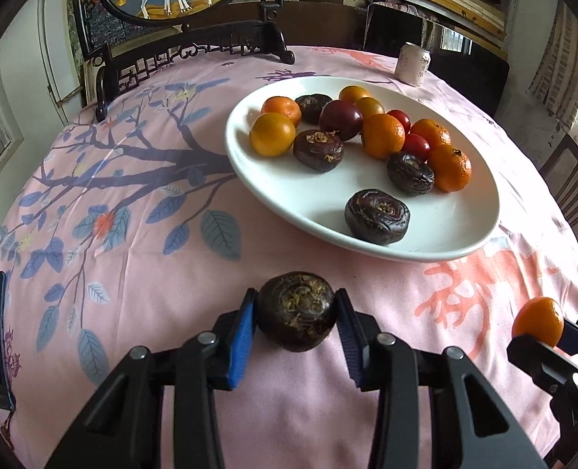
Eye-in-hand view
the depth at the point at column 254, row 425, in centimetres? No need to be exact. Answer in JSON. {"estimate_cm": 9}
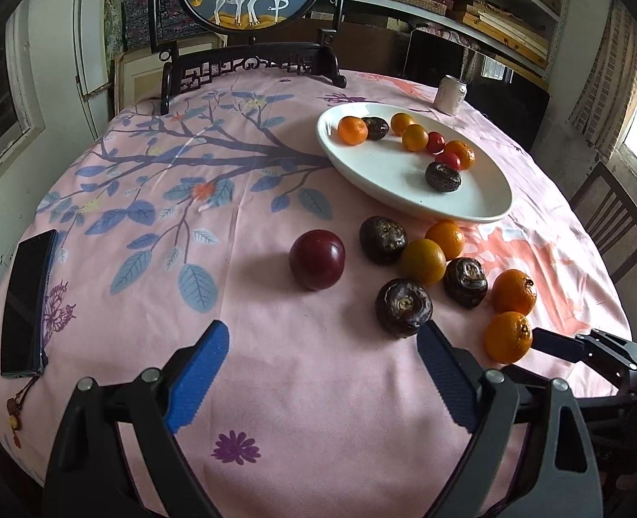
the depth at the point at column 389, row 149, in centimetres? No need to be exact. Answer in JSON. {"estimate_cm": 30}
